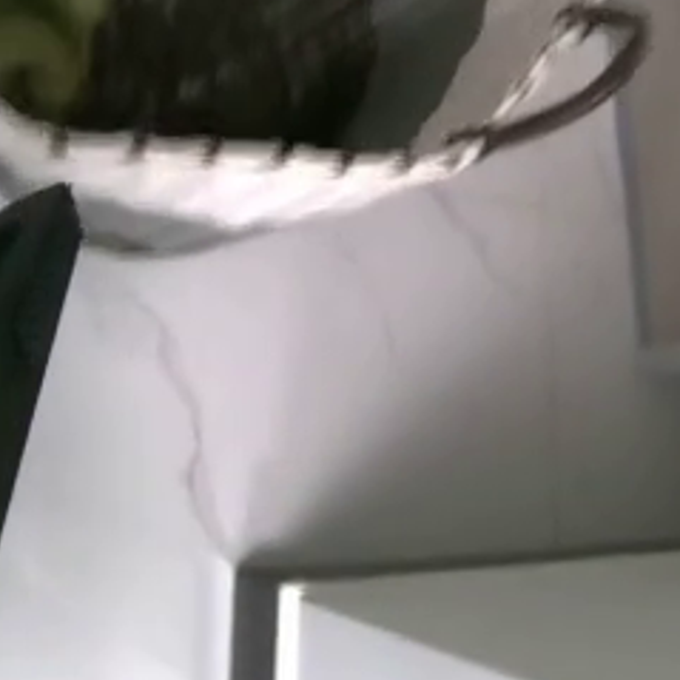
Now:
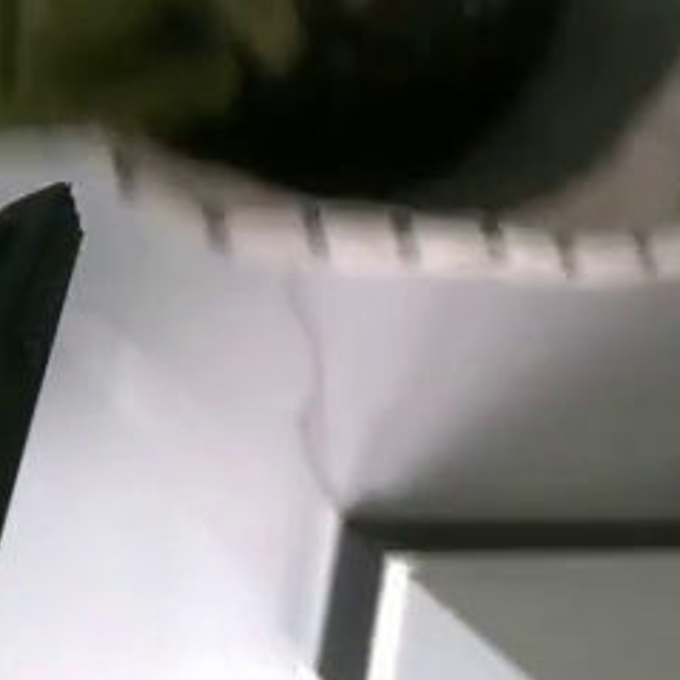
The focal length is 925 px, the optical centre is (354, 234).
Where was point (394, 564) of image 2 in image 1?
[287, 593]
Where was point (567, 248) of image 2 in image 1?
[346, 161]
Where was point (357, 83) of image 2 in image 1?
hidden
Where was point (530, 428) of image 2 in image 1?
[406, 467]
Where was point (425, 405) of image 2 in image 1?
[303, 452]
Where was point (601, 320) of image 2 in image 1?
[456, 361]
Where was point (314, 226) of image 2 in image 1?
[139, 150]
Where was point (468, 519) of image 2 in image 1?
[359, 560]
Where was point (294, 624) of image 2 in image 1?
out of view
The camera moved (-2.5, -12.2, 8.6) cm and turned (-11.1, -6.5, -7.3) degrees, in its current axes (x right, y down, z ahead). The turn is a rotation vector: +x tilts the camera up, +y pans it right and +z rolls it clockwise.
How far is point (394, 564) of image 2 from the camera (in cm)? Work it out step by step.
Match in image 1: (287, 593)
Lens distortion: small
Corrected for the turn = (287, 593) rotated by (11.1, 6.5, 7.3) degrees = (361, 394)
Disparity in y = 394 − 564 = -170 px
Pixels from centre = 394 − 234 = 160 px
Depth = (focal length × move down − pixels from centre × move ahead) / disparity = (925 × (-12.2) − 160 × 8.6) / (-170) = (-11285 − 1376) / (-170) = -12661 / (-170) = 74.5 cm
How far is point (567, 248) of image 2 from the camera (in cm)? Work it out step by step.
Match in image 1: (346, 161)
Lens distortion: small
Corrected for the turn = (346, 161) rotated by (11.1, 6.5, 7.3) degrees = (474, -19)
Disparity in y = -19 − 248 = -267 px
Pixels from centre = -19 − 234 = -253 px
Depth = (focal length × move down − pixels from centre × move ahead) / disparity = (925 × (-12.2) − (-253) × 8.6) / (-267) = (-11285 − (-2175.8)) / (-267) = -9109.2 / (-267) = 34.1 cm
